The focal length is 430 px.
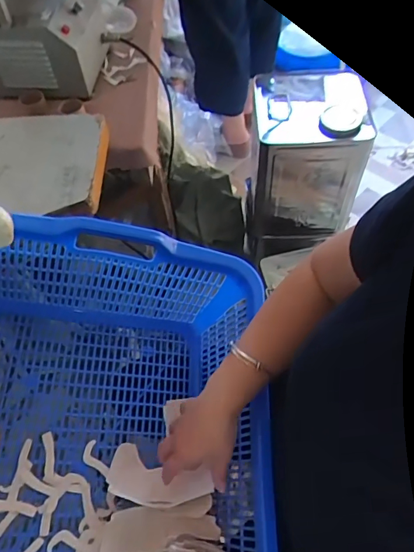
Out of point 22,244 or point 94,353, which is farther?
point 94,353

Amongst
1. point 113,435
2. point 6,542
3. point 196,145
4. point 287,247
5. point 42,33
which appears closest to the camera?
point 6,542

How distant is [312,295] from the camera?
18.02 inches

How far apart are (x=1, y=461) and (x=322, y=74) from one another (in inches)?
33.84

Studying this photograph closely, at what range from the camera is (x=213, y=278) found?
0.599 meters

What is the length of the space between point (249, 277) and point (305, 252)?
473 mm

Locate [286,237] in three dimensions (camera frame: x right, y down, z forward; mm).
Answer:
(190, -91, 1028)

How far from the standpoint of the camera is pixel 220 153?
5.038 feet

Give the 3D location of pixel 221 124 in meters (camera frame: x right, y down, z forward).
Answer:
(0.051, -0.543, 1.545)

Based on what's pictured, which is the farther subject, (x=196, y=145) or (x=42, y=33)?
(x=196, y=145)

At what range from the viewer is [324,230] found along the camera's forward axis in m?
1.034

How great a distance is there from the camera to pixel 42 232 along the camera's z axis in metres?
0.516

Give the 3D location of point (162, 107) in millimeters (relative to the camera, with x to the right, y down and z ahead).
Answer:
(-125, -479, 1226)

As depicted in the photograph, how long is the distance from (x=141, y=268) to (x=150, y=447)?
0.242 m

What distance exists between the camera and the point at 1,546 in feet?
1.607

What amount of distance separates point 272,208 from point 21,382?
68.1 centimetres

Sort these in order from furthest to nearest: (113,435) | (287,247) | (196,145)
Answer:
(196,145)
(287,247)
(113,435)

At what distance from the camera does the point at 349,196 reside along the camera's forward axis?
0.967m

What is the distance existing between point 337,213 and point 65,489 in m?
0.785

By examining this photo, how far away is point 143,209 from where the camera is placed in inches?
38.81

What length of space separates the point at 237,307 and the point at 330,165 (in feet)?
1.364

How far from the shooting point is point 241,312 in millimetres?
590

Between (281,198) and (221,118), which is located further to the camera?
(221,118)
